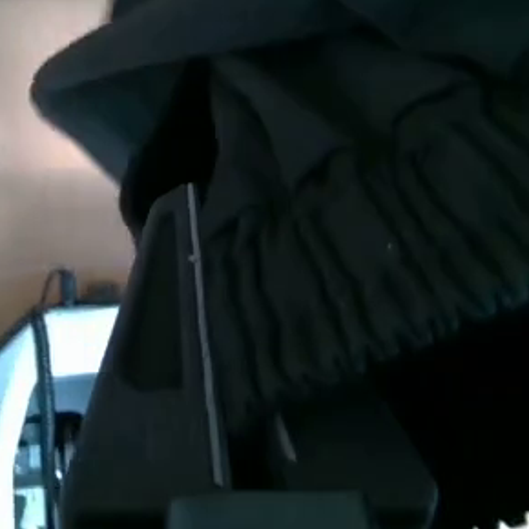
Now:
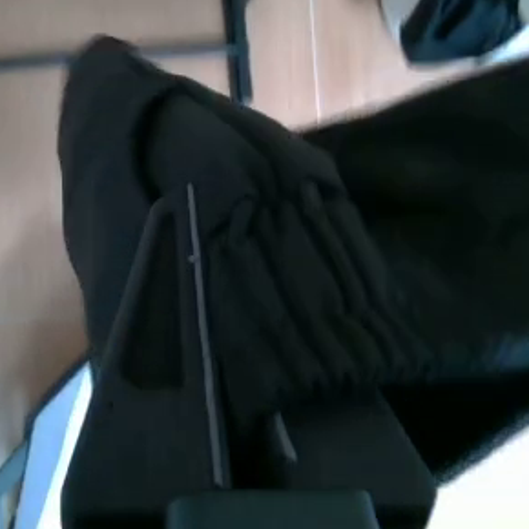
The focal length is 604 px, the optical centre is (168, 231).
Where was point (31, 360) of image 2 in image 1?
out of view
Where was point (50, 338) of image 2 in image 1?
out of view
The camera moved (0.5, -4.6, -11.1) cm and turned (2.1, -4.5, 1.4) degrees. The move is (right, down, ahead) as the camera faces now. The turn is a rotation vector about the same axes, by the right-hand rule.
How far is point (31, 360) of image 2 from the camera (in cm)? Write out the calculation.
In image 1: out of view, so can't triangulate
Depth ~ 120.7 cm
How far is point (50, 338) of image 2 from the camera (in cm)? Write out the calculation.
In image 1: out of view, so can't triangulate
Depth ~ 121.3 cm
